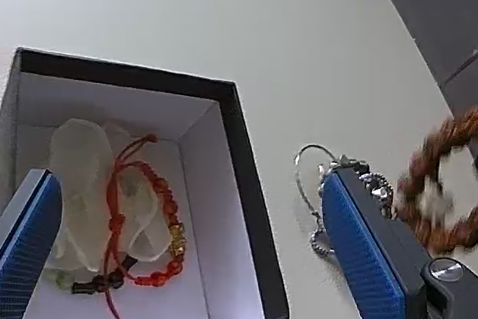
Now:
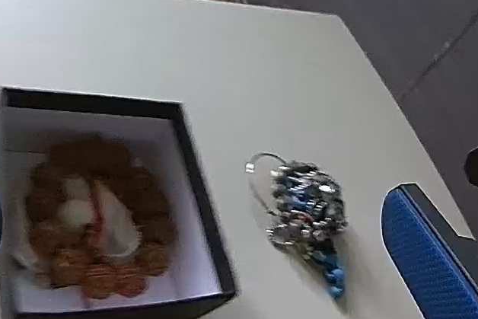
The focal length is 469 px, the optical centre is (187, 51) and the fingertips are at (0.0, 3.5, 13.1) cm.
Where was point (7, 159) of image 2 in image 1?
[17, 133]
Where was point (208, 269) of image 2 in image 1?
[250, 283]
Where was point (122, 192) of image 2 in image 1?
[156, 183]
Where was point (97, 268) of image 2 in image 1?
[119, 274]
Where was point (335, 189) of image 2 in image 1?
[387, 193]
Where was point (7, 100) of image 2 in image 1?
[25, 63]
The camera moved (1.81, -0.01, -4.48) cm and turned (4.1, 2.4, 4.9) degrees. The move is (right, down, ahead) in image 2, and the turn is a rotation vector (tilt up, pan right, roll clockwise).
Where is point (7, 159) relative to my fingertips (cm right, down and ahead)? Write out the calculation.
Same point in image 1: (17, 133)
Lens distortion: too large to triangulate
Depth by eye ≈ 23.7 cm
Right of the camera ≈ -9.8 cm
Down from the camera ≈ 5.9 cm
Offset = (right, down, depth) - fingertips = (-9.8, 5.9, 23.7) - (0.0, 3.5, 13.1) = (-9.8, 2.4, 10.6) cm
Would closing now pinch that exact spot? no
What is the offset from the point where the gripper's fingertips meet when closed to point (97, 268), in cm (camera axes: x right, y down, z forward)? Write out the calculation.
Same point in image 1: (119, 274)
Lens distortion: large, but it has little effect on this depth
Corrected for the turn = (119, 274) rotated by (-4.1, -2.4, -4.9) degrees = (118, 324)
Shift in y = 324 - 268 = 56 px
Pixels from centre = 324 - 51 = 273 px
Depth = (focal length · move down - pixels from centre · move ahead) / shift = (469 · (-0.01) - 273 · (-4.48)) / 56 = (-4.69 - (-1223.04)) / 56 = 1218.35 / 56 = 21.8 cm
Right of the camera ≈ -4.6 cm
Down from the camera ≈ 11.0 cm
Offset = (right, down, depth) - fingertips = (-4.6, 11.0, 21.8) - (0.0, 3.5, 13.1) = (-4.6, 7.5, 8.7) cm
Would closing now pinch that exact spot? no
